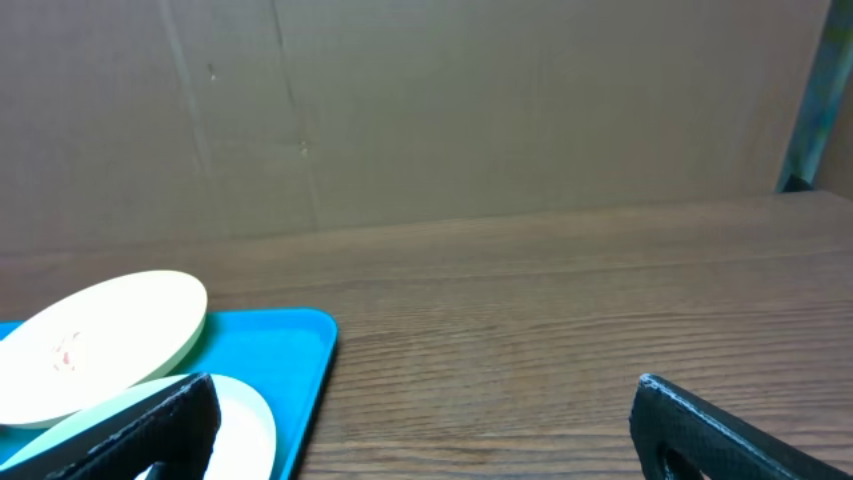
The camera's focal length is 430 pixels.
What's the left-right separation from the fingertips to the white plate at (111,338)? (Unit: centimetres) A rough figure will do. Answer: Left: 30 centimetres.
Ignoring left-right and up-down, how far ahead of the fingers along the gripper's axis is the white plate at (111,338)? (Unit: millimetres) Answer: ~264 millimetres.
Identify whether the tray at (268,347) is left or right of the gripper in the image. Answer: Left.
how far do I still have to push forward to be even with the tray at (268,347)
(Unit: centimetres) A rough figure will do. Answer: ~25 centimetres.
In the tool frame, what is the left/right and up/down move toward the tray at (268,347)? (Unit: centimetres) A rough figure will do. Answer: Left: 14 centimetres; down: 19 centimetres.
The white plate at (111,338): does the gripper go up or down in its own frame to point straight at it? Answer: Down.
